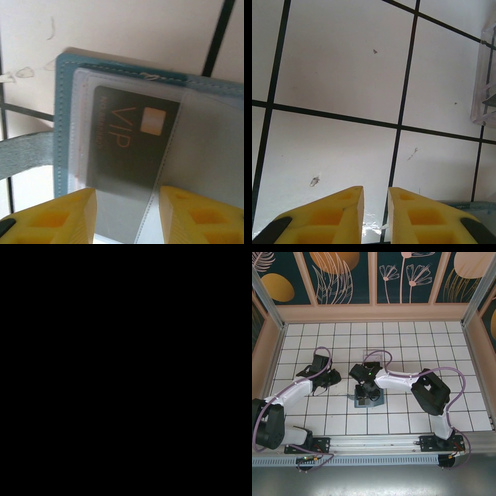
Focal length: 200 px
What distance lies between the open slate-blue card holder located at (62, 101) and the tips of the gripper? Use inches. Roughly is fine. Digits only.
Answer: 2
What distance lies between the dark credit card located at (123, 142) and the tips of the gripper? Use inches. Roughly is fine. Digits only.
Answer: 1
